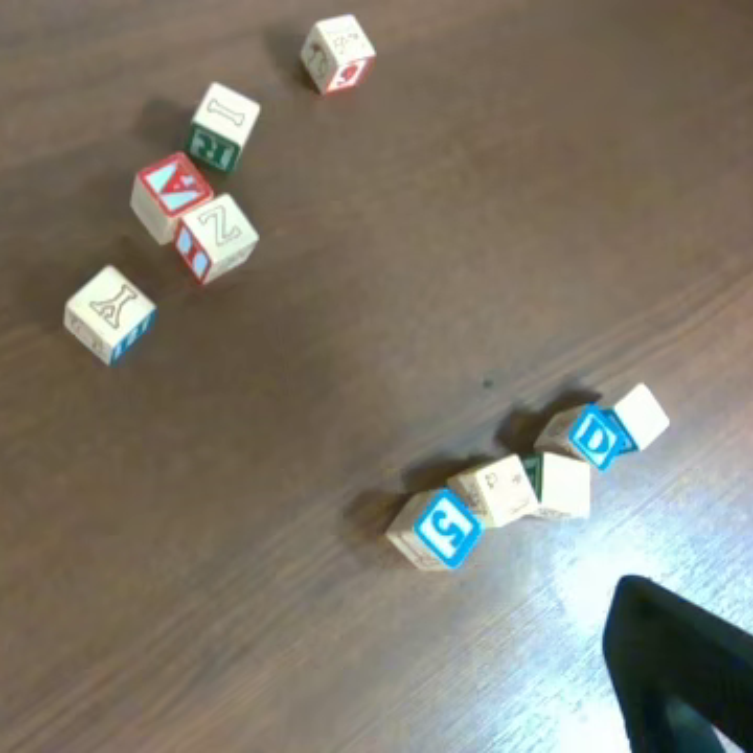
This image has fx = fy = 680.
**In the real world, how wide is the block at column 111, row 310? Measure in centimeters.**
It measures about 3.6 cm.

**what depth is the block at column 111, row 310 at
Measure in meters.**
Somewhere near 0.318 m.

